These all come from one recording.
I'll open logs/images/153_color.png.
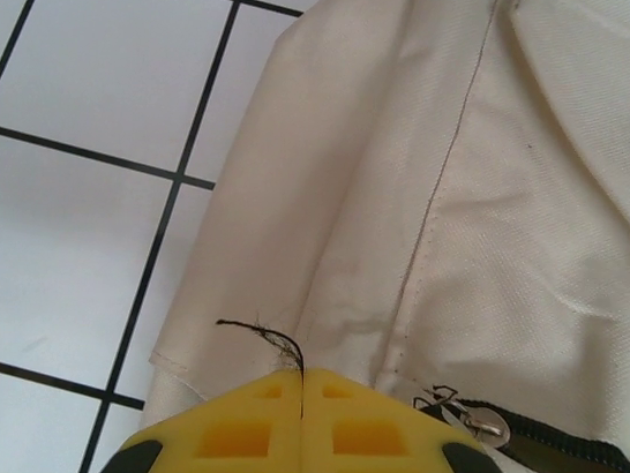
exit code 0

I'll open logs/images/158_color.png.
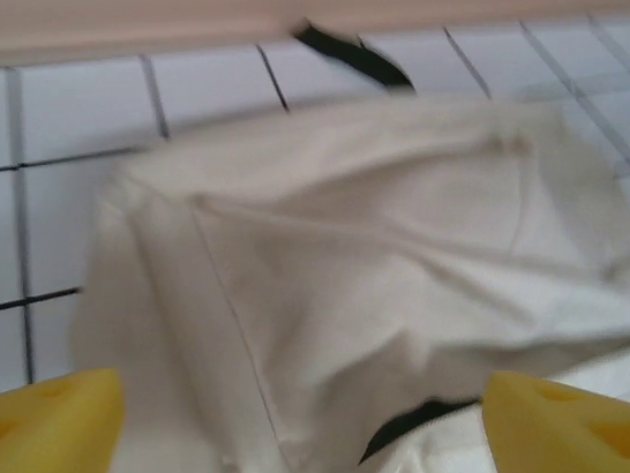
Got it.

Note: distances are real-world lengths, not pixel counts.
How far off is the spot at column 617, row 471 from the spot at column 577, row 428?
1.0 cm
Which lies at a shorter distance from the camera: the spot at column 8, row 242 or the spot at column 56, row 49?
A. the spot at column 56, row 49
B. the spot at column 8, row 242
B. the spot at column 8, row 242
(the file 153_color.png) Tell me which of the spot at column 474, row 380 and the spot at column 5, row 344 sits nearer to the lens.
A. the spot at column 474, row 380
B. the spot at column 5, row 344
A. the spot at column 474, row 380
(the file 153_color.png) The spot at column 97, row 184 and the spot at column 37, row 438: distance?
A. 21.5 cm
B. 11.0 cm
B. 11.0 cm
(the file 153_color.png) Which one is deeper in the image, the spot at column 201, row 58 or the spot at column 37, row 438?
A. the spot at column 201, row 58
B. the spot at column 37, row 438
A. the spot at column 201, row 58
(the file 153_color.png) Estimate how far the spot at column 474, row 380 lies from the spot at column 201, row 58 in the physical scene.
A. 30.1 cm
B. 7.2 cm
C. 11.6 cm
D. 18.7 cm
D. 18.7 cm
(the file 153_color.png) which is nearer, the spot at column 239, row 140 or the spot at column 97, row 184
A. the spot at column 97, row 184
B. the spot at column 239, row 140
B. the spot at column 239, row 140
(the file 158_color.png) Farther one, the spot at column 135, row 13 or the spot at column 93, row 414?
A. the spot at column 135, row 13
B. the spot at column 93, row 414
A. the spot at column 135, row 13
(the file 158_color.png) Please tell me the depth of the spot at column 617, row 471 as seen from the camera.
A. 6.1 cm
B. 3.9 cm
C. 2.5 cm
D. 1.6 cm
A. 6.1 cm
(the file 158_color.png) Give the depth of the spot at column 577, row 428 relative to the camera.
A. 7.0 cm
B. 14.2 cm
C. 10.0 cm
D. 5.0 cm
A. 7.0 cm
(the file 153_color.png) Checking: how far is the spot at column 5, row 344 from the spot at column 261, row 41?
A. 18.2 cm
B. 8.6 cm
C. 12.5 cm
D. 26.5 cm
A. 18.2 cm
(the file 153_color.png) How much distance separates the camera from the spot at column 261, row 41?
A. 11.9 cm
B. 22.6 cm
B. 22.6 cm
